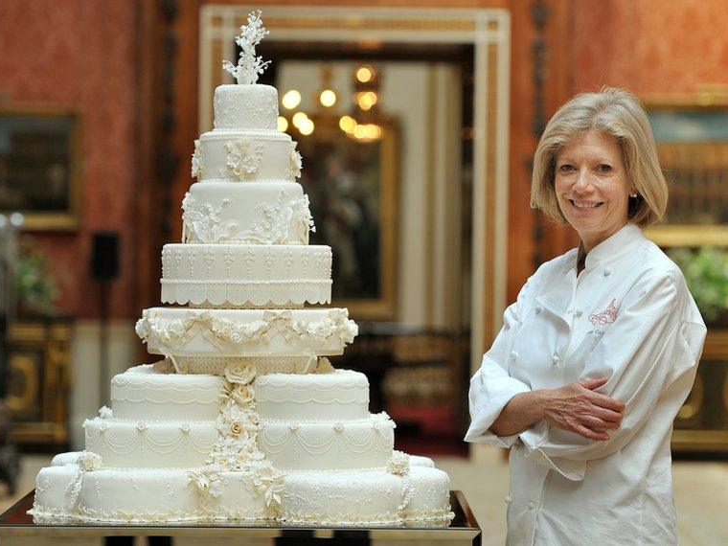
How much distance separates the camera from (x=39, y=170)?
12.0 meters

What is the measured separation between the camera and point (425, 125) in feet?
55.0

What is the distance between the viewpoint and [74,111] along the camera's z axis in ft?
38.8

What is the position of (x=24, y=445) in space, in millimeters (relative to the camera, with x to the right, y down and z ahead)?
(-3071, 1564, 11376)

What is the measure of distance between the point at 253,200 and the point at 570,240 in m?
6.72

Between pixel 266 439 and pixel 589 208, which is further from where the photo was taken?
pixel 266 439

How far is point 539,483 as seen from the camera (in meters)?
3.44

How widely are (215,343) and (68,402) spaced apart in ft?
22.9

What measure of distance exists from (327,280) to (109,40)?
7.54 m

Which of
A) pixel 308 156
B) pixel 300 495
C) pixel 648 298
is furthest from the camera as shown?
pixel 308 156

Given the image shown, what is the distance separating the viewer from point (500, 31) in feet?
36.1

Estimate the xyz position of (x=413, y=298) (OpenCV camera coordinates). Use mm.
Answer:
(662, 341, 16722)

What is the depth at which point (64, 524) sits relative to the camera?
4.40 meters

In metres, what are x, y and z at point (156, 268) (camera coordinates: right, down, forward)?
(-1.81, -0.04, 10.94)

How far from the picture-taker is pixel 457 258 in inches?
594

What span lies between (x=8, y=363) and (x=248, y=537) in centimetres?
601

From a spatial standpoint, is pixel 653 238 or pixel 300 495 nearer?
pixel 300 495

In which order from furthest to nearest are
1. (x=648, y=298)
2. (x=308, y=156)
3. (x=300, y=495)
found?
(x=308, y=156), (x=300, y=495), (x=648, y=298)

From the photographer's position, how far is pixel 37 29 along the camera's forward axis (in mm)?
11939

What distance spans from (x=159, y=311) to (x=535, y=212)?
660 cm

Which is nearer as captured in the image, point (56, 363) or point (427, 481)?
point (427, 481)

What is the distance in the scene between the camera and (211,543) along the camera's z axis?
4.30 meters

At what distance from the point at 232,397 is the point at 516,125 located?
6852 mm
